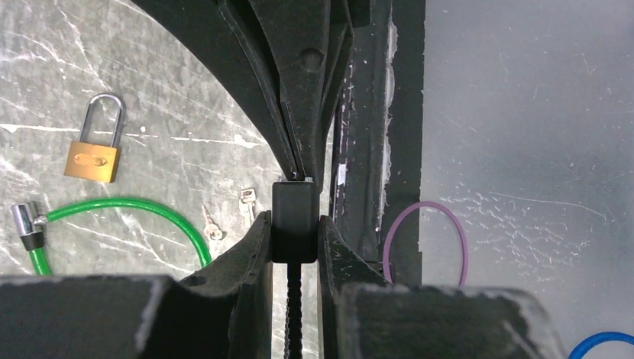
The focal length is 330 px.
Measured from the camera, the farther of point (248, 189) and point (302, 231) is point (248, 189).
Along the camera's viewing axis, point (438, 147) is 0.473 m out.
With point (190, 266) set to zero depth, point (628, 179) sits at 0.079 m.
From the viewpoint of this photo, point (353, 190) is 0.459 m away.
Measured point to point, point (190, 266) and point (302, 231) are 0.360 m apart.
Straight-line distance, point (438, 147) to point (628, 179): 0.314 m.
